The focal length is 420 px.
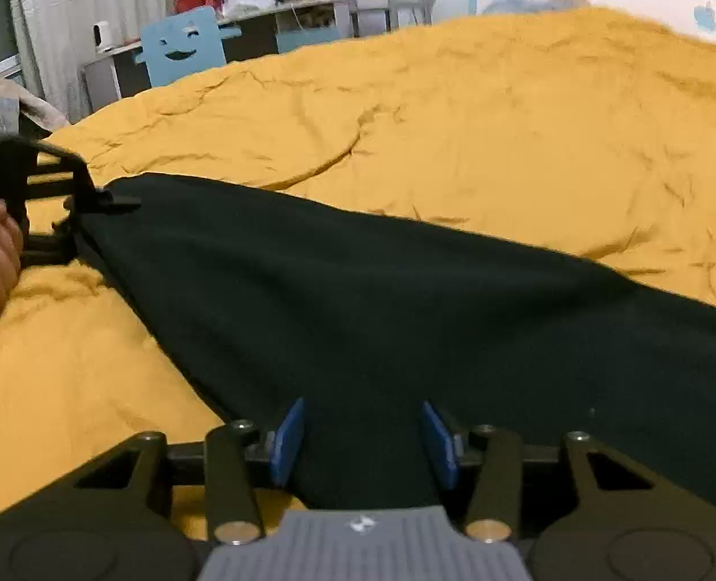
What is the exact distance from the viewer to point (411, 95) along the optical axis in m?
0.59

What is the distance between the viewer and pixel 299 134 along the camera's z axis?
0.47 m

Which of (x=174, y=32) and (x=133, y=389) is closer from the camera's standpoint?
(x=133, y=389)

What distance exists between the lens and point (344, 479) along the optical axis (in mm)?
121

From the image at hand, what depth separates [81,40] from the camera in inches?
71.66

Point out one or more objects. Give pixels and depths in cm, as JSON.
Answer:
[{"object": "bed", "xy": [484, 125], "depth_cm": 45.4}]

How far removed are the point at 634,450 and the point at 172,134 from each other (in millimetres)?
597

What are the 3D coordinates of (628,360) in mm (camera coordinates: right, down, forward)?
(104, 26, 140)

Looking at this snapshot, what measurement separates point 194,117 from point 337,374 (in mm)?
566

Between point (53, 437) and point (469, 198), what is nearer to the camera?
point (53, 437)

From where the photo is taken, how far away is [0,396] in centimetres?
17.5

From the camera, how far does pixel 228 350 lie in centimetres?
15.9

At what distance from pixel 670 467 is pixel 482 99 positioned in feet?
1.84

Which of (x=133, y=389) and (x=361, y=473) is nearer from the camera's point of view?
(x=361, y=473)

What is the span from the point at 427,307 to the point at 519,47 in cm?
111.8

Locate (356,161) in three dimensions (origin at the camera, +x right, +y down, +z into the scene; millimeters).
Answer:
(-2, -120, 387)

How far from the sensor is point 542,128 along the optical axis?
44.2cm

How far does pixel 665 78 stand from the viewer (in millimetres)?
828
